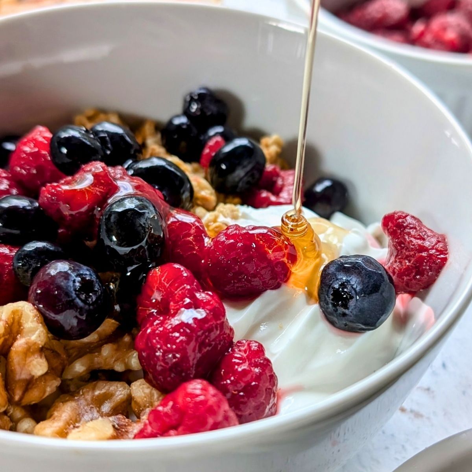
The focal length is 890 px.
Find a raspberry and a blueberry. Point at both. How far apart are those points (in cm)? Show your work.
Raspberry: at (183, 340), depth ≈ 15.3 cm
Blueberry: at (70, 299), depth ≈ 16.0 cm
Difference across the image ≈ 2.2 cm
Depth difference = 16.0 − 15.3 = 0.7 cm
Distance = √(difference across the image² + depth difference²) = √(2.2² + 0.7²) = 2.3 cm
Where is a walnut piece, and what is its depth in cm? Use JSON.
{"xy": [85, 408], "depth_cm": 16.0}
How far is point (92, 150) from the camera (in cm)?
19.9
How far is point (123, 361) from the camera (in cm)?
16.9
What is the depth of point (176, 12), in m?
0.226
